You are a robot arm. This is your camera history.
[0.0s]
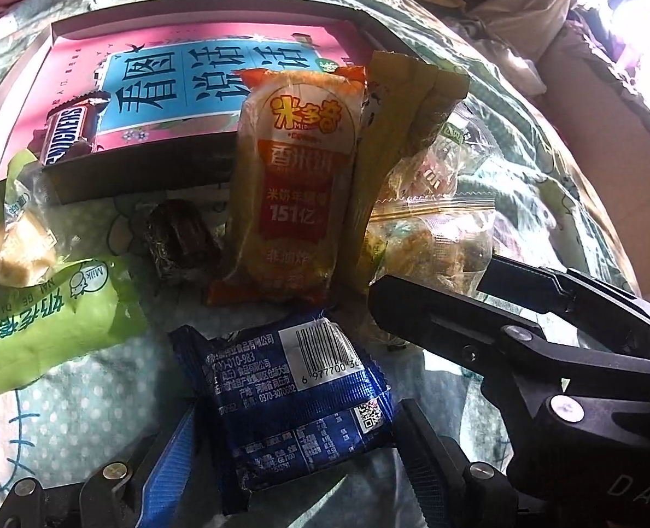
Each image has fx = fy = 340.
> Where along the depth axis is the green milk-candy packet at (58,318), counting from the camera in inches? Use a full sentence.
The green milk-candy packet at (58,318) is at a depth of 3.8 inches.
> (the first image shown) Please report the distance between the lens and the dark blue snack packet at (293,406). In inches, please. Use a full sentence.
In camera coordinates, the dark blue snack packet at (293,406) has a depth of 4.0 inches.
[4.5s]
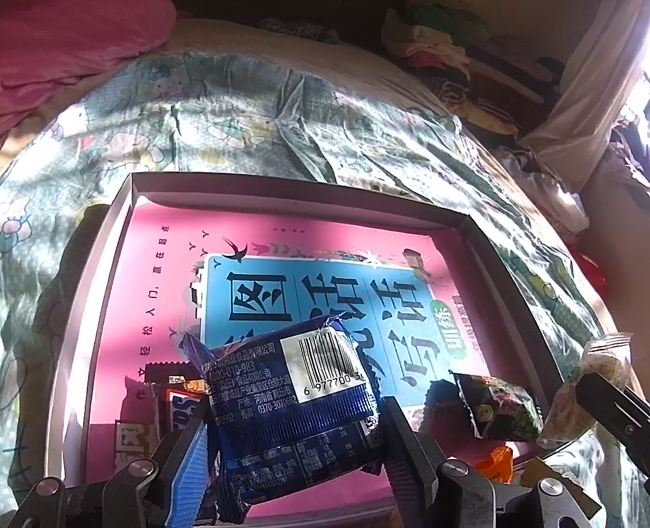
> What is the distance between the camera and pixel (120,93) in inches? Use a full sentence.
Pixel (120,93) is at a depth of 15.2 inches.
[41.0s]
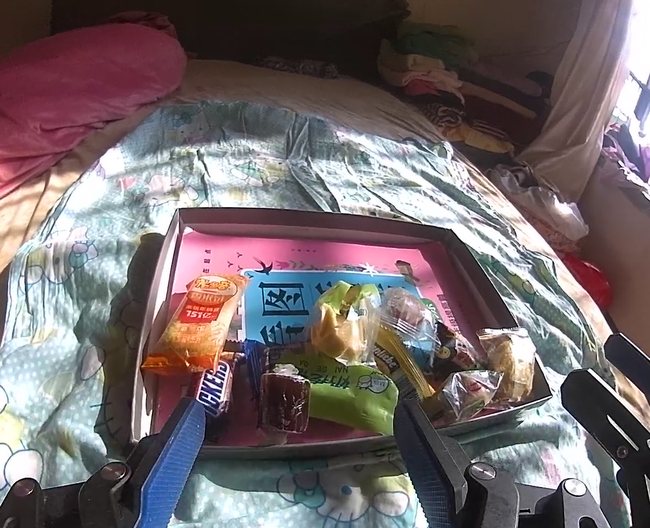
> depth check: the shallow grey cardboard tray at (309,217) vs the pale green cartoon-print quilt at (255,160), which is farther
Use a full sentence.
Depth comparison of the shallow grey cardboard tray at (309,217) and the pale green cartoon-print quilt at (255,160): the farther is the pale green cartoon-print quilt.
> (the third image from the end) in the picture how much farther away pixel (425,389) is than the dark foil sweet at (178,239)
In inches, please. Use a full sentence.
The front-to-back separation from the dark foil sweet at (178,239) back to pixel (425,389) is 0.8 inches.
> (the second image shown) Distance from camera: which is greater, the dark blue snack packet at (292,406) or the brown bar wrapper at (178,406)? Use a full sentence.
Of the dark blue snack packet at (292,406) and the brown bar wrapper at (178,406), the camera is farther from the brown bar wrapper.
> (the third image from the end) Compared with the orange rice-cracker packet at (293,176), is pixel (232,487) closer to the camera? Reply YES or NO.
YES
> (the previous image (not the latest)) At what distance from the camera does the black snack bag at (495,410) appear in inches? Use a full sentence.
The camera is separated from the black snack bag at (495,410) by 6.5 inches.
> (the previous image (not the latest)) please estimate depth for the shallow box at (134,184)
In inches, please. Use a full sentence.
In camera coordinates, the shallow box at (134,184) has a depth of 8.7 inches.
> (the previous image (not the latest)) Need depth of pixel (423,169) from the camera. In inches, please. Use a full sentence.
The distance between the lens and pixel (423,169) is 18.1 inches.
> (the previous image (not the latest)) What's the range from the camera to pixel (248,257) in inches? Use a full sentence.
The camera sees pixel (248,257) at a depth of 9.0 inches.
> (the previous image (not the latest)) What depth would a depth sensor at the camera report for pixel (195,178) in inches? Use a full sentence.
From where the picture was taken, pixel (195,178) is about 9.3 inches away.
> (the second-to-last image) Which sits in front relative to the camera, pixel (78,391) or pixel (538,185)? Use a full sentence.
Of pixel (78,391) and pixel (538,185), the one in front from the camera's view is pixel (78,391).
